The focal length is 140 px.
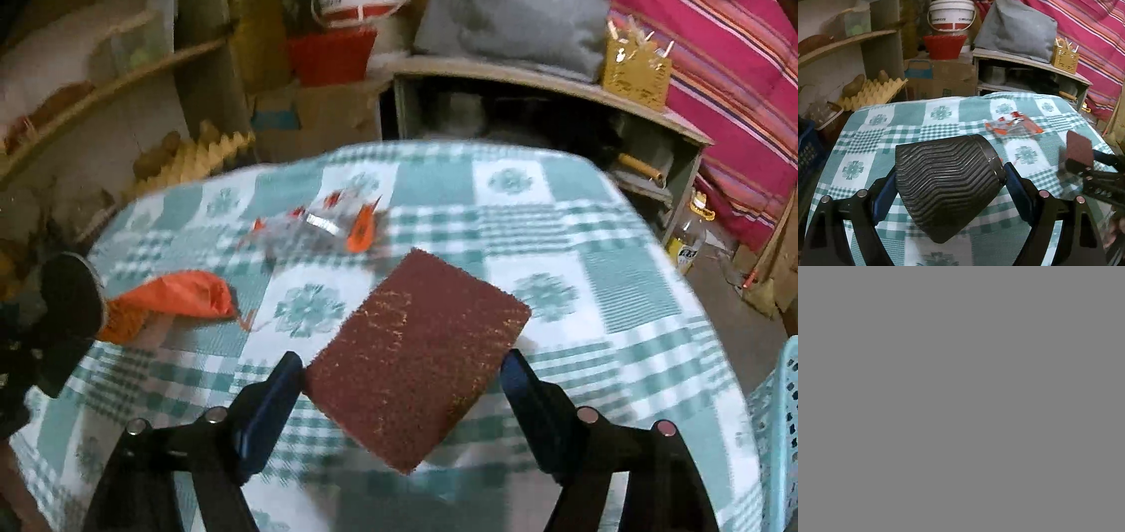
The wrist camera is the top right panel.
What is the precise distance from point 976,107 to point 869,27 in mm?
554

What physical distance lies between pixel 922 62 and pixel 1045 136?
60.7 centimetres

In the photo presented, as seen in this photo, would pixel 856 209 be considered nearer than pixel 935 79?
Yes

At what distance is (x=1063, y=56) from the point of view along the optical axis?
57.1cm

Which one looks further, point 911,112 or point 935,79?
point 935,79

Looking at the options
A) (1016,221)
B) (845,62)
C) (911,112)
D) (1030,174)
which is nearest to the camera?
(1016,221)

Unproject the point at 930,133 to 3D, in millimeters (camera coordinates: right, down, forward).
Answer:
(-63, 1, 284)

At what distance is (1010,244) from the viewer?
0.132 meters

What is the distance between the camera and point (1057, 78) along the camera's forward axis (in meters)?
0.784

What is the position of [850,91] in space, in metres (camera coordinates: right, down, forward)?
(-0.492, -0.182, 0.477)

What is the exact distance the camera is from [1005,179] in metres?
0.101

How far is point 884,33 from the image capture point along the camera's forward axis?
416 millimetres

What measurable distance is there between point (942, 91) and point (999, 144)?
0.500 meters

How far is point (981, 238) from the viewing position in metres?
0.141

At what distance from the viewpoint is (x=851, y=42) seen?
29.0 cm

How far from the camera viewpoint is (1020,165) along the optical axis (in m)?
0.228

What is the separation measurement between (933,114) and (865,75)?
0.648 metres

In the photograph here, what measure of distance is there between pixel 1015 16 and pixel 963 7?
0.308 m

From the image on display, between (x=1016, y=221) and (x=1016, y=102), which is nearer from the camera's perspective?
(x=1016, y=221)

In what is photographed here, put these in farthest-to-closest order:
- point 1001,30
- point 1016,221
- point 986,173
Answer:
point 1001,30
point 1016,221
point 986,173

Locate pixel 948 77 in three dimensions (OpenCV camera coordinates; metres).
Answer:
(-0.061, -0.257, 0.633)

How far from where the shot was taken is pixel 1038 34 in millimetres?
573

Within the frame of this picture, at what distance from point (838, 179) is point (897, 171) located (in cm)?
20.3
